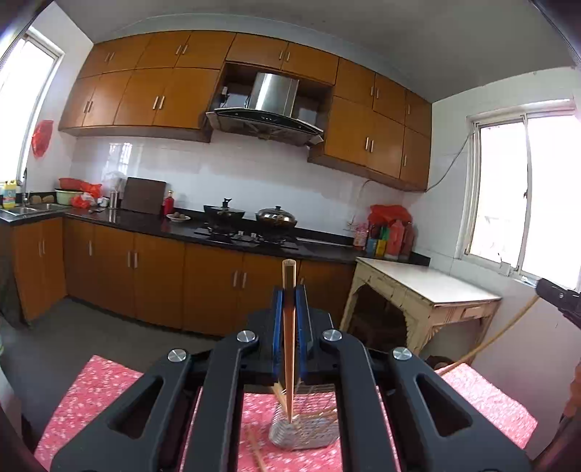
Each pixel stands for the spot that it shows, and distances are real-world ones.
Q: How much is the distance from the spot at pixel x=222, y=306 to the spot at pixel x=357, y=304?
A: Around 92.8 cm, point to point.
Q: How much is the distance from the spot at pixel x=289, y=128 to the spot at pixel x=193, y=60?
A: Around 99.0 cm, point to point.
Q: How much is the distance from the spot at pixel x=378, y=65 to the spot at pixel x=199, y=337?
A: Around 270.6 cm, point to point.
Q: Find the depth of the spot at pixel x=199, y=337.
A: That's 141.7 cm.
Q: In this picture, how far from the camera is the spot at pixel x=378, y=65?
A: Roughly 146.6 cm.
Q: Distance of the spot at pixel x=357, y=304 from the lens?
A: 148.8 cm, roughly.
